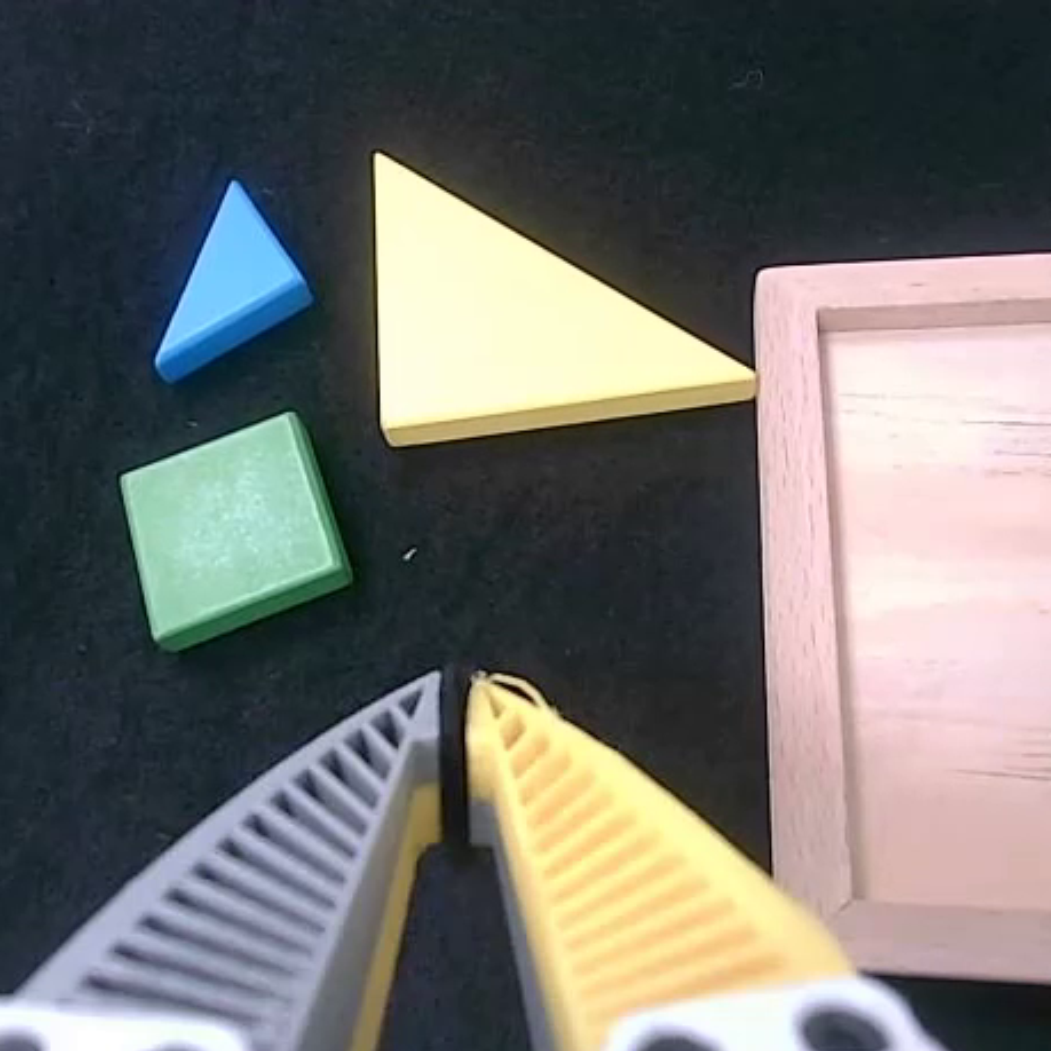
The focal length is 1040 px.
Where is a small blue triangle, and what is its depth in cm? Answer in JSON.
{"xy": [243, 287], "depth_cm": 20.7}
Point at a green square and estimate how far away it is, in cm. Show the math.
Position in the image: (234, 532)
Edges: (137, 567), (326, 496)
Apparent size = √((326 - 137)² + (567 - 496)²) = 202 px
True size ≈ 3.5 cm
Depth = focal length · true size / apparent size = 1040 · 3.5 / 202 = 18.0 cm
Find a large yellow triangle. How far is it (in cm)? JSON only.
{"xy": [498, 337], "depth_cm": 19.7}
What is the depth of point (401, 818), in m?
0.11
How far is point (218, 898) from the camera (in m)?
0.09
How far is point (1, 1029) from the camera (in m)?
0.07
